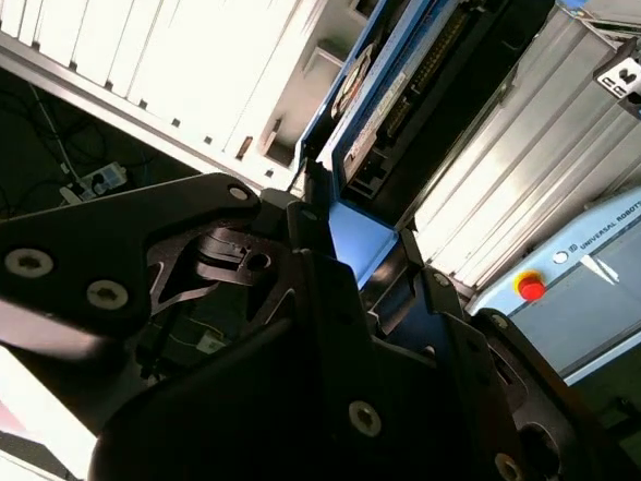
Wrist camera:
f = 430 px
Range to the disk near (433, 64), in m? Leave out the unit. 0.122
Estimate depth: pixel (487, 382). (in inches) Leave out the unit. 3.5
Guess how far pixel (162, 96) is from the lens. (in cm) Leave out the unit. 47.0
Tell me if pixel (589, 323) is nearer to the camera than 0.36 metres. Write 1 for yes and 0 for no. 0
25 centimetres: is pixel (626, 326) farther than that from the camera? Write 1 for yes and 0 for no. 1
